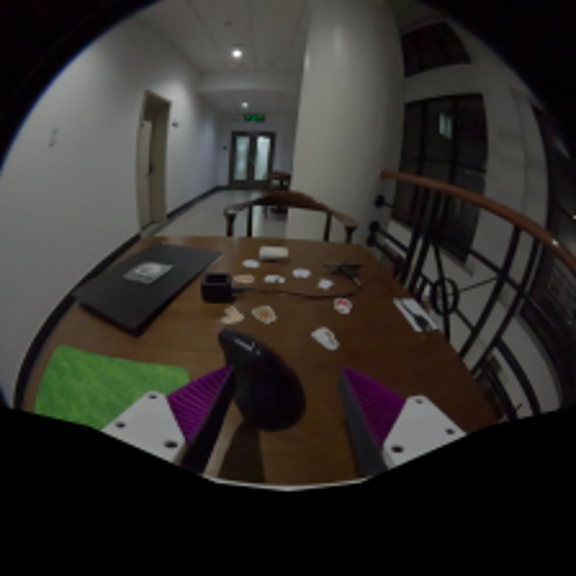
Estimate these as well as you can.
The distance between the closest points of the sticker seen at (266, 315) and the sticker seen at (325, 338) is 60 millimeters.
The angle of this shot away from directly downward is 59 deg.
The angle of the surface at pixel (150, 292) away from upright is 88 deg.
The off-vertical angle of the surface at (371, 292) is 90 deg.
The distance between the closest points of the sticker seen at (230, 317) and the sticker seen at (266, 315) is 14 millimeters.
